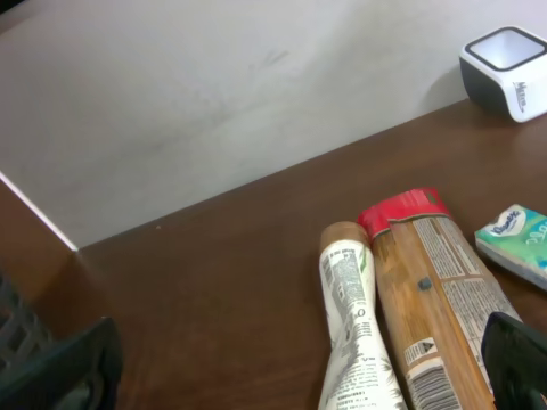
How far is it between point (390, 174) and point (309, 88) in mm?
196

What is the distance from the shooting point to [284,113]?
1.937 ft

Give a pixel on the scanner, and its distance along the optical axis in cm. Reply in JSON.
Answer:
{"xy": [517, 72], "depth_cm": 41.0}

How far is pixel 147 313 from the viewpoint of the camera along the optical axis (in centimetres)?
45.8

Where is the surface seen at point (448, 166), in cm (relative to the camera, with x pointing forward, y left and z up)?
(42.5, -20.9, 4.6)

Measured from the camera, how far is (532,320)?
23.3cm

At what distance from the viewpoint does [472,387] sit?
18.7 centimetres

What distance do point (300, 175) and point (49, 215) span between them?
48.8 cm

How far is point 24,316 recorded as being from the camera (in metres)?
0.38

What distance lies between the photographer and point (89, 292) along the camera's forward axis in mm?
584

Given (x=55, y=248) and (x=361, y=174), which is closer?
(x=361, y=174)

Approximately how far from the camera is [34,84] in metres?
0.60

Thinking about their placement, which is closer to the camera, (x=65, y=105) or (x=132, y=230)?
(x=65, y=105)

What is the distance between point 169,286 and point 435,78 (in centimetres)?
48.7

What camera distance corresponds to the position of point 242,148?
2.059ft

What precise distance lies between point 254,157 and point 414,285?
0.42 m

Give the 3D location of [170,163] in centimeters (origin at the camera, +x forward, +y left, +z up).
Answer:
(65.1, 17.5, 7.1)

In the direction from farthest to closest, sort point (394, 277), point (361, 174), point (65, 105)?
point (65, 105), point (361, 174), point (394, 277)
